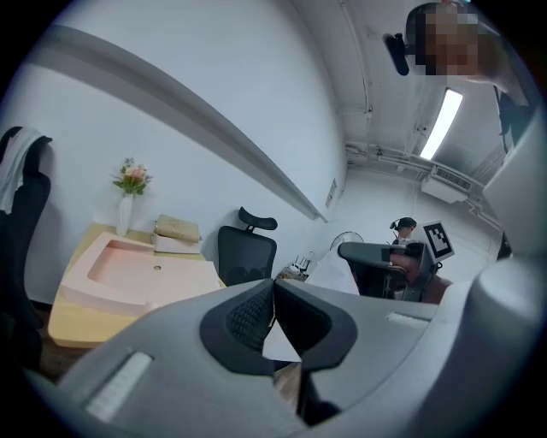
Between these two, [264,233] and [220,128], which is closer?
[220,128]

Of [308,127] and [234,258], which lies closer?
[234,258]

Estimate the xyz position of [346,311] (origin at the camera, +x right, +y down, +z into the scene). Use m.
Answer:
(0.038, 0.050, 0.055)

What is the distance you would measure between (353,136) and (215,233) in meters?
3.047

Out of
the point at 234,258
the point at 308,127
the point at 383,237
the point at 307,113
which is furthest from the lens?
the point at 383,237

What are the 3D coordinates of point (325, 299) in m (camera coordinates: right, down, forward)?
(0.031, 0.051, 0.070)

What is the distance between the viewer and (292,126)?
1.011 m

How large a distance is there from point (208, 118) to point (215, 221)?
0.726 metres

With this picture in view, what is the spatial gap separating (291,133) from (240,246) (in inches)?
42.65

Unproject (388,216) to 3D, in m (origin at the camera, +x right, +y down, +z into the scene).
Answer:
(2.763, -0.024, 2.553)

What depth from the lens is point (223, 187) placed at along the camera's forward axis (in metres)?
0.908

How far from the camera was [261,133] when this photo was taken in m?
0.801

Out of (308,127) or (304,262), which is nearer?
(308,127)

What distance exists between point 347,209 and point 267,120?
3063mm

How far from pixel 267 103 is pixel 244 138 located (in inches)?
12.55

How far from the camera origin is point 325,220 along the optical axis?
2995 mm

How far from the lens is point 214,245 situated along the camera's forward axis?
1.017m

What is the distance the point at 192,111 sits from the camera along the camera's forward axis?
0.545 metres

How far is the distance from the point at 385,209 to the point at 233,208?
136.78 inches

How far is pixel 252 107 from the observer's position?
66.3 cm

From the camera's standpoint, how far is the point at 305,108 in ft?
3.465

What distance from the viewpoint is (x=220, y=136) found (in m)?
0.744

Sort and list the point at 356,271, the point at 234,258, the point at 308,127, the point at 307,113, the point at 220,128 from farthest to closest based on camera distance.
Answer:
the point at 308,127
the point at 307,113
the point at 234,258
the point at 220,128
the point at 356,271
